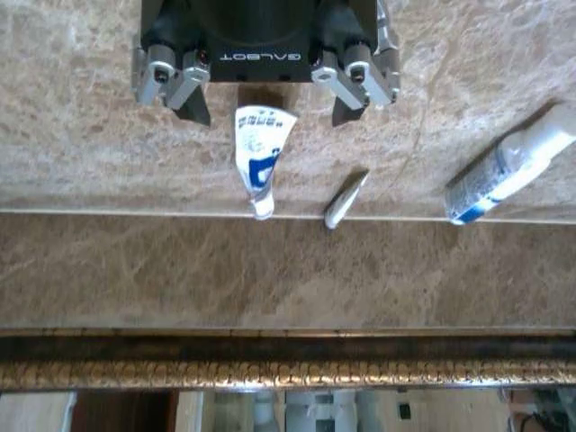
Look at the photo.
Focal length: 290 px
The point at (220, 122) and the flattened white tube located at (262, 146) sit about 0.04 m from each other.
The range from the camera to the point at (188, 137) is 0.29 m.
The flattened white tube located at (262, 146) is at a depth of 0.28 m.
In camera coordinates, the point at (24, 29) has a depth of 0.19 m.
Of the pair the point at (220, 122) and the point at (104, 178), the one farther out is the point at (104, 178).
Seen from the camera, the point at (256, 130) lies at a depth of 0.25 m.
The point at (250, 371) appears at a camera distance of 0.37 m.
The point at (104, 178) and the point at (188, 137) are 0.14 m apart.
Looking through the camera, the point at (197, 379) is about 0.36 m away.
